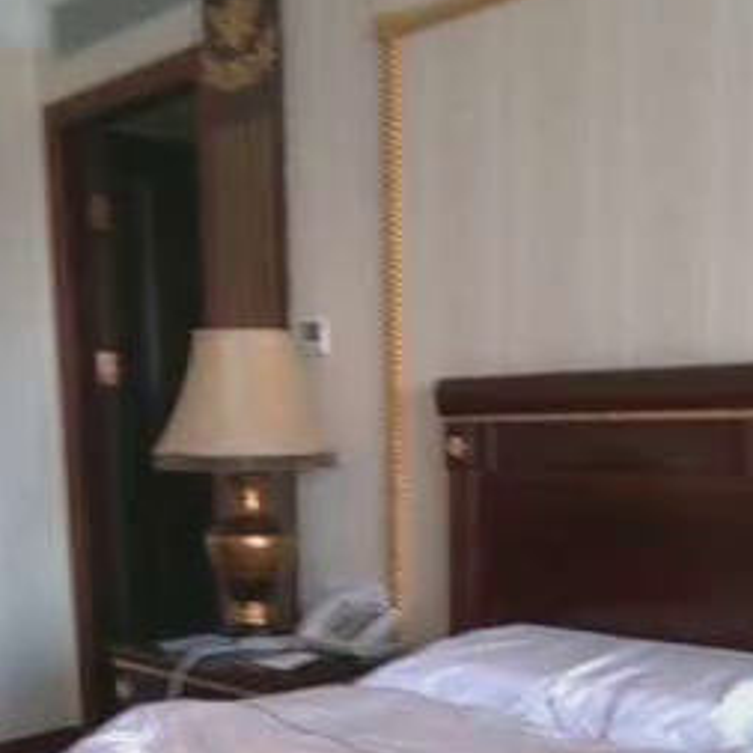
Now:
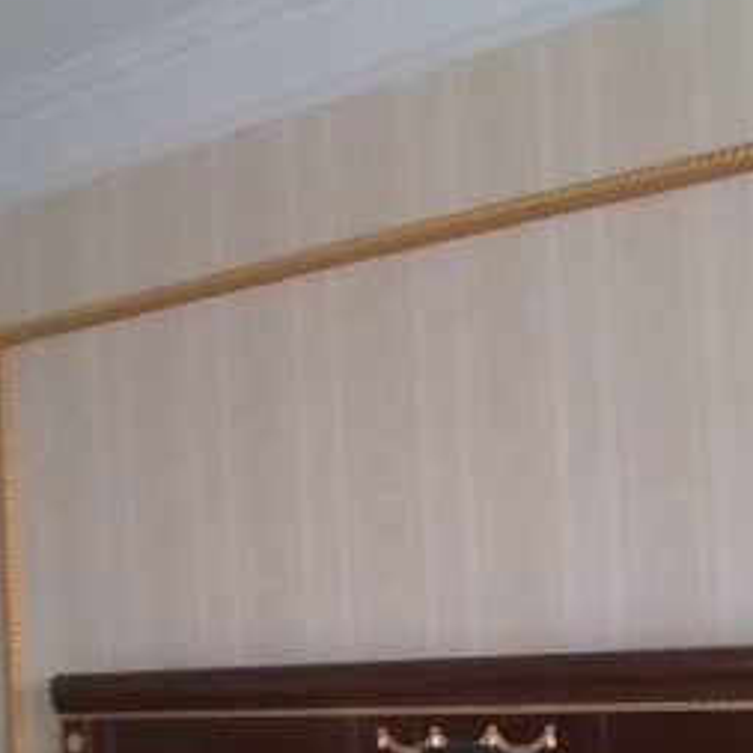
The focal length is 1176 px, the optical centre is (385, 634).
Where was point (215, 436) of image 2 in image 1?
[619, 120]
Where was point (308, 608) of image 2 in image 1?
[710, 306]
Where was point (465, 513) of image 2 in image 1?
out of view
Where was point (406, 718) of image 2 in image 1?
out of view
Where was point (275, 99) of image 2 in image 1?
out of view
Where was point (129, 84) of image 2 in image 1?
out of view
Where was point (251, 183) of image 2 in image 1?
out of view
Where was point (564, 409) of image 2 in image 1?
out of view
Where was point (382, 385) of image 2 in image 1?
out of view
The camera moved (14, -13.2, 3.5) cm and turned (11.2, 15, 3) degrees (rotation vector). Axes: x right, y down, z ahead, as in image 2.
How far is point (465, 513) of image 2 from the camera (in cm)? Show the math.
Same point in image 1: out of view, so can't triangulate
Depth ≈ 212.8 cm
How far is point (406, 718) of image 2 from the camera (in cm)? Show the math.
Same point in image 1: out of view, so can't triangulate
Depth ≈ 213.3 cm
